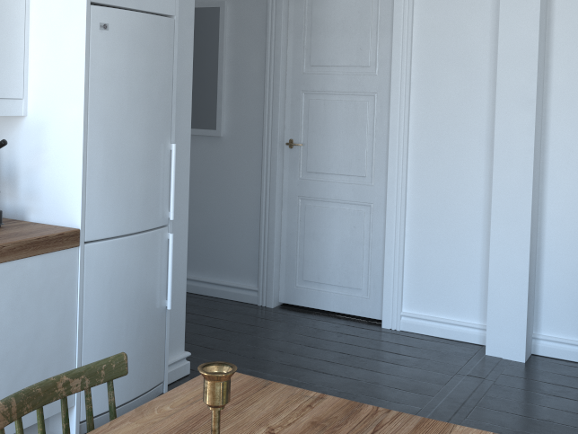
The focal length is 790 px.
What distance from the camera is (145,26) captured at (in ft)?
11.4

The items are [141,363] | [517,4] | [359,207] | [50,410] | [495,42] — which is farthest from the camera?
[359,207]

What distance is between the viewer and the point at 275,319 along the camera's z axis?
526 centimetres

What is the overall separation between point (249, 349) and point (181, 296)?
0.72 metres

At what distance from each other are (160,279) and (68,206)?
2.18 ft

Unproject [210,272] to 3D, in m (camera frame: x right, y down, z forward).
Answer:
(-0.56, 0.39, 5.77)

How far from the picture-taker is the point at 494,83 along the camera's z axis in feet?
15.2

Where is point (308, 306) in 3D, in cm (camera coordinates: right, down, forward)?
(13, 60, 548)

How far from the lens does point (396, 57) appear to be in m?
4.87

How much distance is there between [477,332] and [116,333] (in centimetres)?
231

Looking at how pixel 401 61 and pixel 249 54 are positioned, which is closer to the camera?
pixel 401 61

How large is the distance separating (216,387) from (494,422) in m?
3.02

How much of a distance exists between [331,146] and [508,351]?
5.53ft

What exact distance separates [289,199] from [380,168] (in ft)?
2.33

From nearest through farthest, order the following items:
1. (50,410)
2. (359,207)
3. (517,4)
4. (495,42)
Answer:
(50,410), (517,4), (495,42), (359,207)

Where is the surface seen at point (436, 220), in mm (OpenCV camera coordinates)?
(911, 19, 4912)

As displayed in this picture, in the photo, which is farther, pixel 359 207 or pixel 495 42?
pixel 359 207

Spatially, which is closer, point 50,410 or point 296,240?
point 50,410

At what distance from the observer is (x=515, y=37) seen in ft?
14.3

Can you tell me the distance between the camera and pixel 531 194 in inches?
174

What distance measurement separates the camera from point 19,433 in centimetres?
172

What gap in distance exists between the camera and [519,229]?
4480 millimetres

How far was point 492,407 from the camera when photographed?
391cm
